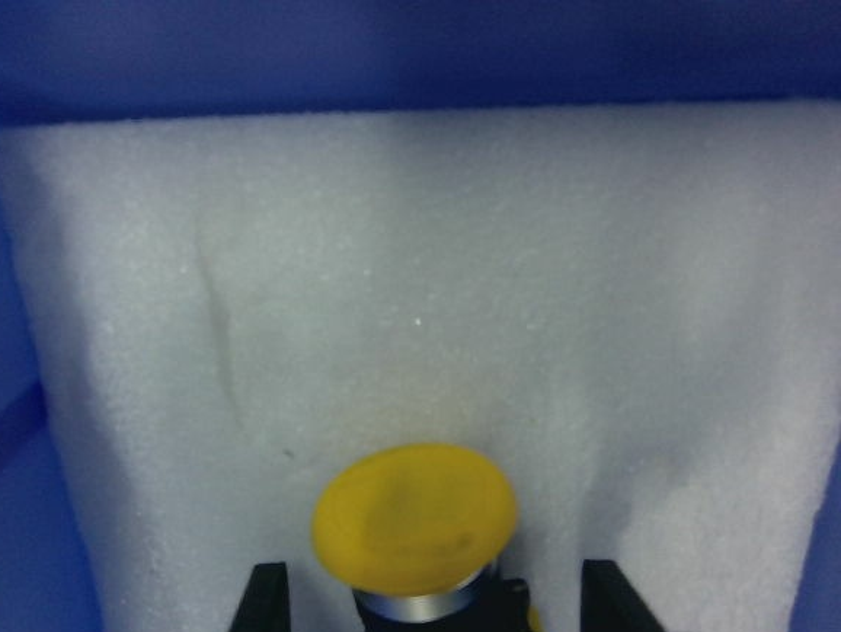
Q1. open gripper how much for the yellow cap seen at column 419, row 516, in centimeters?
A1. 3.8 centimeters.

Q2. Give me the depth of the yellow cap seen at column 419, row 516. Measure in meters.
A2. 0.125 meters.

